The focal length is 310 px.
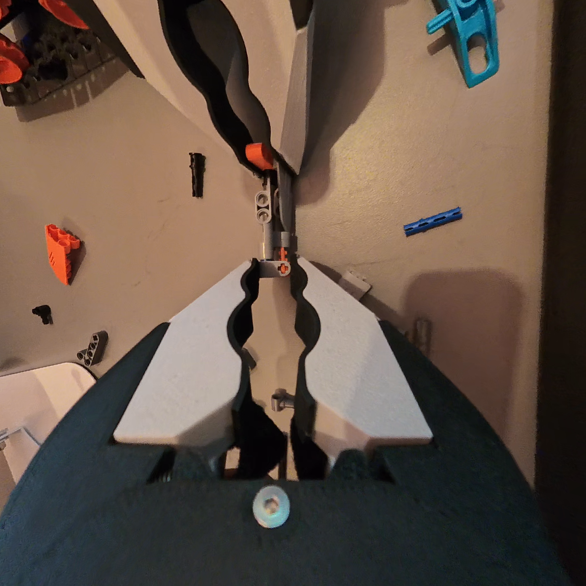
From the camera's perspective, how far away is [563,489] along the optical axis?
141mm

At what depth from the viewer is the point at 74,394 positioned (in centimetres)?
24.3

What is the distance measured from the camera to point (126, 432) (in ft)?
0.203

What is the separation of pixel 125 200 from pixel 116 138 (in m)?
0.038

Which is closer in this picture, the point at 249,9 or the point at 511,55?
the point at 249,9

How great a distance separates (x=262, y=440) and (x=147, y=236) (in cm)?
15.0

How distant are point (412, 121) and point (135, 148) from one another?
15.9 cm

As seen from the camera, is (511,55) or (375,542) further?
(511,55)

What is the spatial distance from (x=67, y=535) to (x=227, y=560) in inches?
0.97

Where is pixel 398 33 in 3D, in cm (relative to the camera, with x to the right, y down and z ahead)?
(4.5, -11.3, 13.7)

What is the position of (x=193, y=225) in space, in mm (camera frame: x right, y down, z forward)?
(-62, -42, 184)

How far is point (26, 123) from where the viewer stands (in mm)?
207

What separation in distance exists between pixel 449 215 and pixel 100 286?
0.225 metres

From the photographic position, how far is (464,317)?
5.94 inches

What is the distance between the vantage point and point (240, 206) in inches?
6.81

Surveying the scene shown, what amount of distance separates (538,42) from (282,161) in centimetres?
10.7

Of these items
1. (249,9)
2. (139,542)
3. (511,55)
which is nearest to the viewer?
(139,542)

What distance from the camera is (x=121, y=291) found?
0.693 feet

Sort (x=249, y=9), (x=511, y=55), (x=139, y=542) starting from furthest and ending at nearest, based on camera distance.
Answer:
(x=511, y=55)
(x=249, y=9)
(x=139, y=542)

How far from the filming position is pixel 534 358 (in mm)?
146

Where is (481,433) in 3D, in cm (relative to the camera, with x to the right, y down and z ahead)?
(3.9, 2.9, 6.6)

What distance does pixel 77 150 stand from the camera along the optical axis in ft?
0.652

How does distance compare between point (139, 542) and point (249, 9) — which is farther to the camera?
point (249, 9)
